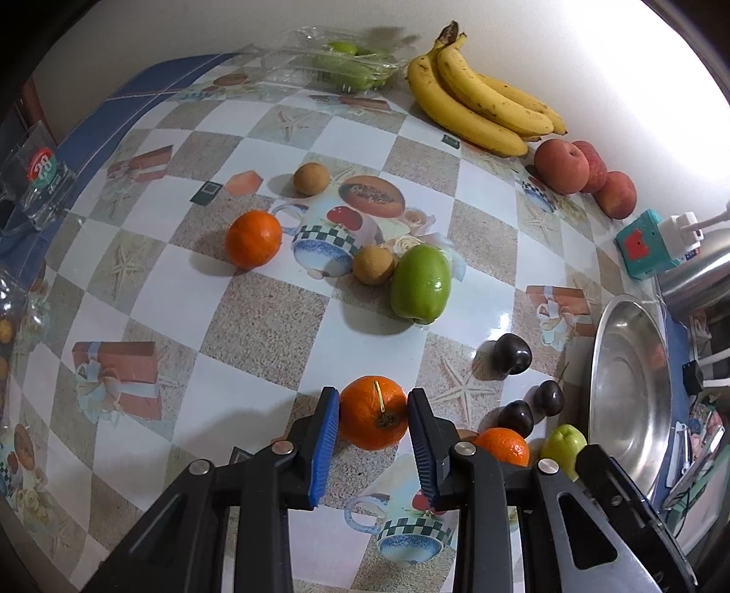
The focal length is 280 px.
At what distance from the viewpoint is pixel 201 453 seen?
13.1 centimetres

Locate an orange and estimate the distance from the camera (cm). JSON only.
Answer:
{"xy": [374, 412], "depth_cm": 12.2}

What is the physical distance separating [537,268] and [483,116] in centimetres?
18.1

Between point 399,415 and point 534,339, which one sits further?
point 534,339

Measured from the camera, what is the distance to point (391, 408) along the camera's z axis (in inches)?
4.91

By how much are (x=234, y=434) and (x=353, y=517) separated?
3.35 inches

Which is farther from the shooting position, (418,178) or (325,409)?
(418,178)

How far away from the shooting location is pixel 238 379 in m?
0.149

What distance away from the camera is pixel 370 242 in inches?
7.52

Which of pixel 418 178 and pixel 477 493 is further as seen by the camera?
pixel 418 178

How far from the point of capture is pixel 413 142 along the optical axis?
231mm

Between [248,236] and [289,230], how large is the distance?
0.043 meters

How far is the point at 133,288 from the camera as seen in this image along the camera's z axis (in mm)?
148

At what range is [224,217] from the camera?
17.6cm

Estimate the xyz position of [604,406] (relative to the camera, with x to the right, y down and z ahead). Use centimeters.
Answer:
(23.1, 8.4, 19.4)

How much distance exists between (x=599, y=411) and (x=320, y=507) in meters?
0.255

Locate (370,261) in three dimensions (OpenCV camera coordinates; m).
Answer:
(0.001, -0.036, 0.164)

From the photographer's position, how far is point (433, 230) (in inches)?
8.08
